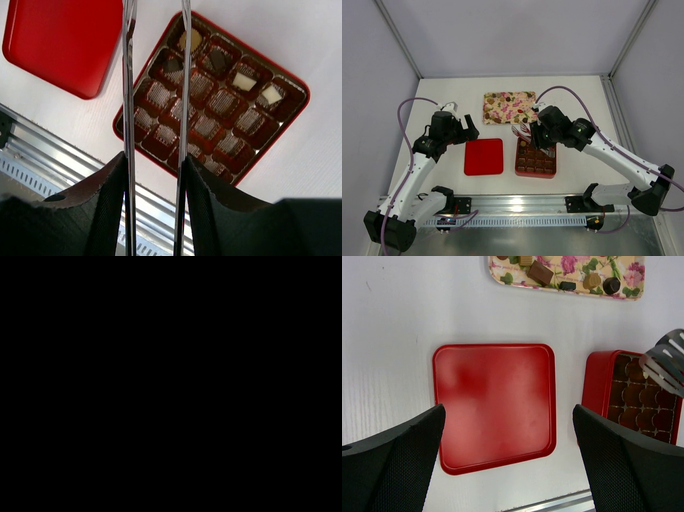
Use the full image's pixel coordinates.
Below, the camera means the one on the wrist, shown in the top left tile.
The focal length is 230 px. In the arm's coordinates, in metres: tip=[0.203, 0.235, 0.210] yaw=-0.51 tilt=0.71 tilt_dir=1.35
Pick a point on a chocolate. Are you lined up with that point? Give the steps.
Chocolate: pixel (242, 80)
Spot straight below the gripper: (188, 118)
Offset right in the picture ~ 0.070 m
Offset up in the picture ~ 0.054 m
Picture right, in the arm's axes = (cos(yaw), sin(yaw)) = (cos(-0.51), sin(-0.51)) = (0.873, -0.488)
Picture up, in the arm's axes = (-sin(yaw), cos(yaw)) = (0.488, 0.873)
Move = offset right * picture right + offset up * picture up = 0.070 * (0.873, -0.488) + 0.054 * (0.488, 0.873) = (0.087, 0.013) m
Target = tip + move = (0.203, 0.235) + (0.087, 0.013) = (0.290, 0.248) m
Length of the move = sqrt(0.087**2 + 0.013**2) = 0.088 m
Lined up (within 0.02 m)? 0.088 >= 0.02, so no
